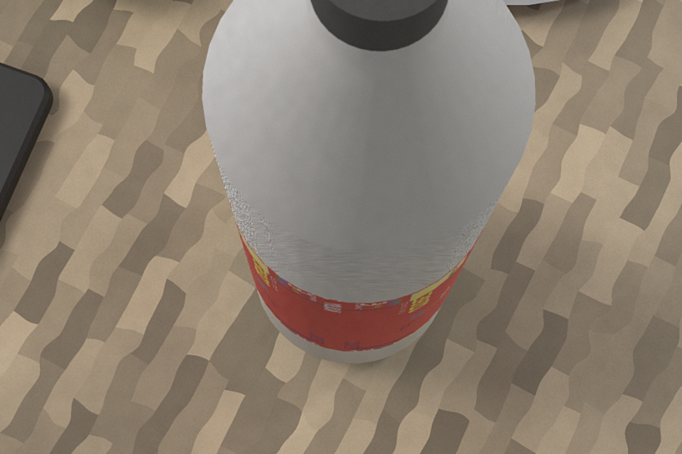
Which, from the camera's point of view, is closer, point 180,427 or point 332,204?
point 332,204

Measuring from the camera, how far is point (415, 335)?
0.512 metres

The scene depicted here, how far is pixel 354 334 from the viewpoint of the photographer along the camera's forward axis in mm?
446

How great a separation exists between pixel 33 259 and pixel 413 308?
207 millimetres

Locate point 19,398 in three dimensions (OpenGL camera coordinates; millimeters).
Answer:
(-141, -75, -526)

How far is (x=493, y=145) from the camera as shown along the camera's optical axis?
0.297 m

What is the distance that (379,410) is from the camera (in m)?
0.526

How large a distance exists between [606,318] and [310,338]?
14.3 cm

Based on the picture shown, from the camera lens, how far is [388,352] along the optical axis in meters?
0.517

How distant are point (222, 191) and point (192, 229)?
22mm

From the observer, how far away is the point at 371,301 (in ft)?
1.241

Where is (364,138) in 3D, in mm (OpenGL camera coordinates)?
(5, 20, -275)

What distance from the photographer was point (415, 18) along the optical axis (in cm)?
23.8

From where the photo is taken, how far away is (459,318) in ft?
1.760

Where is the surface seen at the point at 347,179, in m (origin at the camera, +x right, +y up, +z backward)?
(0.002, 0.011, -0.286)

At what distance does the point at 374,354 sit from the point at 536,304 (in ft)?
0.270

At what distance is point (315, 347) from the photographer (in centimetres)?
50.4

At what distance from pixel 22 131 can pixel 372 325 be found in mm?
209

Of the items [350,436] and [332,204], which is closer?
[332,204]

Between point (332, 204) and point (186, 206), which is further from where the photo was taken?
point (186, 206)

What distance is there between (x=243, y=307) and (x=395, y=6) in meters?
0.315
